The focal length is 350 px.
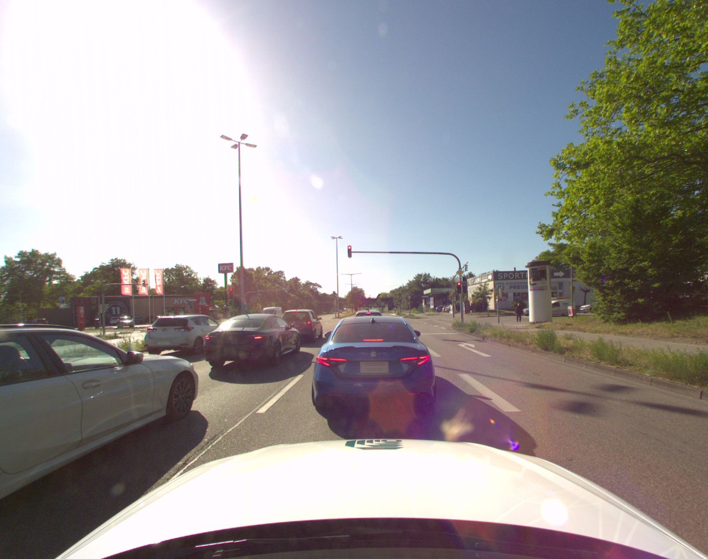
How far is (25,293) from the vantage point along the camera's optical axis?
75.6 m

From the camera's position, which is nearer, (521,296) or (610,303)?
(610,303)

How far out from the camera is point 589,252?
1549 cm

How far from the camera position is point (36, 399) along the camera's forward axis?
2.90 m

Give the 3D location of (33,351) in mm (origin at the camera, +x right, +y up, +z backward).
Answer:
(-2897, -651, -3225)

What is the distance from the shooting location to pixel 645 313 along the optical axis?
1365cm

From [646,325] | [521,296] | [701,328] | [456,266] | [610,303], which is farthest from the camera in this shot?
[521,296]

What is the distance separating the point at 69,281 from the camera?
82621 millimetres

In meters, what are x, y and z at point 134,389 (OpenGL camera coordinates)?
(-2.48, -1.23, -3.95)

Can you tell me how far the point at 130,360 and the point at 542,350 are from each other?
1108cm

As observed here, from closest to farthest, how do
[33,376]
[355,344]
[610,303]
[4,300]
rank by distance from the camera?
[33,376]
[355,344]
[610,303]
[4,300]

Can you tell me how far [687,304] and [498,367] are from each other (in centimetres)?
954

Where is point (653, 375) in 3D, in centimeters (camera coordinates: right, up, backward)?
(595, -188, -648)

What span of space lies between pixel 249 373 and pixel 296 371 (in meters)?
1.14

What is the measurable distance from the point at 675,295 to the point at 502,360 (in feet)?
28.5

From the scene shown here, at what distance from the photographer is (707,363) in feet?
19.0

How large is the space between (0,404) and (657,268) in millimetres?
17178

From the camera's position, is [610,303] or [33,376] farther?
[610,303]

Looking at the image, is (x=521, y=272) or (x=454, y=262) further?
(x=521, y=272)

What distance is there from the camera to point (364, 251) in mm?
25087

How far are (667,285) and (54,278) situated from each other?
10584 cm

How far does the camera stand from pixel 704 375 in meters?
5.72

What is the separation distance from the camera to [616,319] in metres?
14.6
